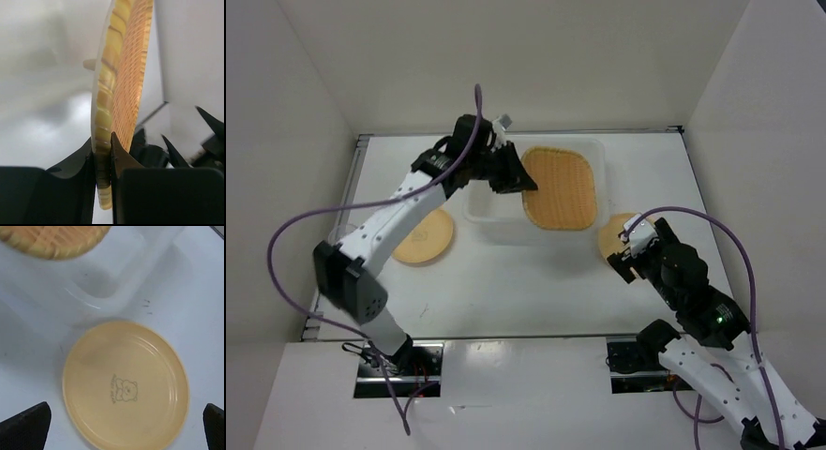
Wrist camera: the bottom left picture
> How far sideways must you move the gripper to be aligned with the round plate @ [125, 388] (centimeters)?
1.2 cm left
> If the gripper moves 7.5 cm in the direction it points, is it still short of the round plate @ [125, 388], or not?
yes
